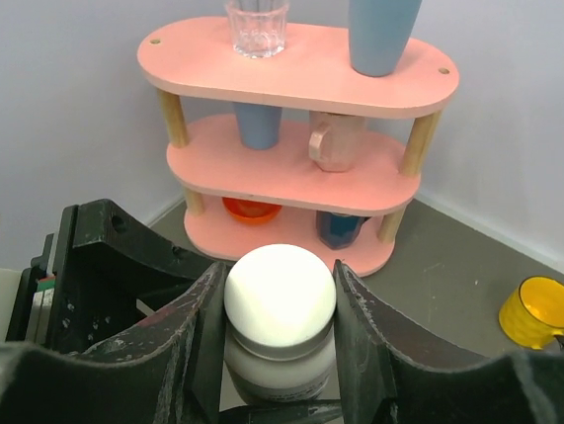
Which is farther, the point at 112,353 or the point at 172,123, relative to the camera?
the point at 172,123

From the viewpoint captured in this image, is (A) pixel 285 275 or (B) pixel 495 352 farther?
(B) pixel 495 352

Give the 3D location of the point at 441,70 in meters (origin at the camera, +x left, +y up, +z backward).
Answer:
(-0.193, 0.171, -0.463)

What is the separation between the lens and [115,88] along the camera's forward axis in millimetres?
614

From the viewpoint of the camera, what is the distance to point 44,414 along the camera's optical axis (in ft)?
0.116

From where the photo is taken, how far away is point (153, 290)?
166 mm

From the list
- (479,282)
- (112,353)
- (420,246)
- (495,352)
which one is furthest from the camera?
(420,246)

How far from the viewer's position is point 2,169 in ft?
1.771

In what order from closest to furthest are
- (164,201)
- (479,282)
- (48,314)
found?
(48,314)
(479,282)
(164,201)

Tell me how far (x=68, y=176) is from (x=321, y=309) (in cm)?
61.7

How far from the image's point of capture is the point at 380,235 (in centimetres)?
69.7

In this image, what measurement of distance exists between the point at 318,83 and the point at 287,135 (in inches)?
7.99

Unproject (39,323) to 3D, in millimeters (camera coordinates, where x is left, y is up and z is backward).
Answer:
(77, -35, -123)

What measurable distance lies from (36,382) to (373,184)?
1.847 feet

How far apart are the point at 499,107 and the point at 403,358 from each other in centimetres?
69.9

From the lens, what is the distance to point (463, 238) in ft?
2.454

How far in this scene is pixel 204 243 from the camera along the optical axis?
0.703 meters

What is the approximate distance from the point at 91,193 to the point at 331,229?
0.418 metres

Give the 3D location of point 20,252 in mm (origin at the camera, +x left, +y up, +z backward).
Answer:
(416, -65, -621)

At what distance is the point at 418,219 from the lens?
0.780 meters

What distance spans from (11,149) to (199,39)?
299mm

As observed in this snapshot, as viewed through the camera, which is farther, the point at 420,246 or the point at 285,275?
the point at 420,246

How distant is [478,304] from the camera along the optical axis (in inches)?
25.78
